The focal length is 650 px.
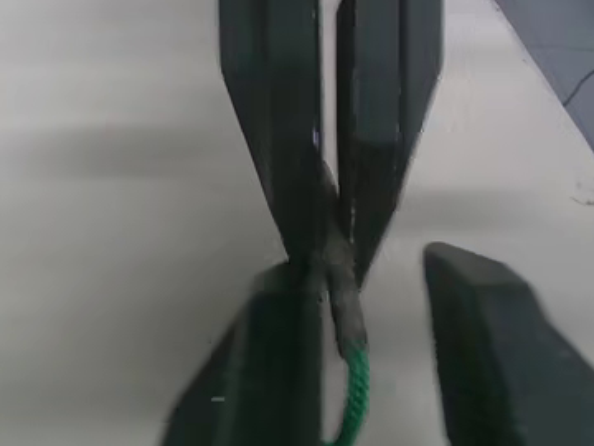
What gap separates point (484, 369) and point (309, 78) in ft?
0.162

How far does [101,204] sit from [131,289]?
2.7cm

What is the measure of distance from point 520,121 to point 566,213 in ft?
0.123

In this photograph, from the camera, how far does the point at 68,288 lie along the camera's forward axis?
14.1 centimetres

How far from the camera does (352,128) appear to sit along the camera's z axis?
96mm

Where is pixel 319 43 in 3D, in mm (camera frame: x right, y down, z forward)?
(3, -27, 97)

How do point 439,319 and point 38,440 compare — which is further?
point 38,440

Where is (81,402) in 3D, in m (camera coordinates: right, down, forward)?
(-0.040, 0.033, 0.124)

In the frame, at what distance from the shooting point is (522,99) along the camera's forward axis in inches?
7.76

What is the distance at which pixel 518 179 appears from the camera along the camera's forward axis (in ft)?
0.568

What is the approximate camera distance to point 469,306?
0.076 m

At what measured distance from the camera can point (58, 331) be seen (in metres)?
0.134

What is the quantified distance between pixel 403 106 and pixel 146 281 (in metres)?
0.074

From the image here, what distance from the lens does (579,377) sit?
0.066 m

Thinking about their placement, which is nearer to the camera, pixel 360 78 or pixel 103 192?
pixel 360 78

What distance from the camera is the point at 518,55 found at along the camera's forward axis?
21.3 centimetres
